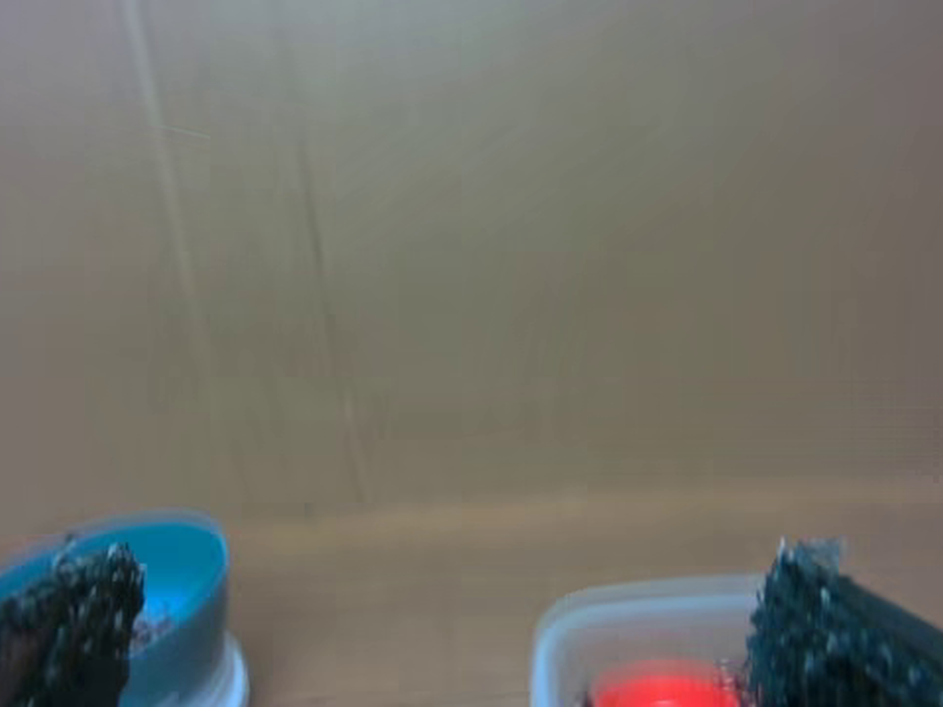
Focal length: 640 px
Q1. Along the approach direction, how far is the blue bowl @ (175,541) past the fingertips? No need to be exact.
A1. Approximately 27 cm.

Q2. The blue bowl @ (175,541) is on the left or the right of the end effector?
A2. Should be left.

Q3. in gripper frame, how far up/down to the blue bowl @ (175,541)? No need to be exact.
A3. You'd move 23 cm down.

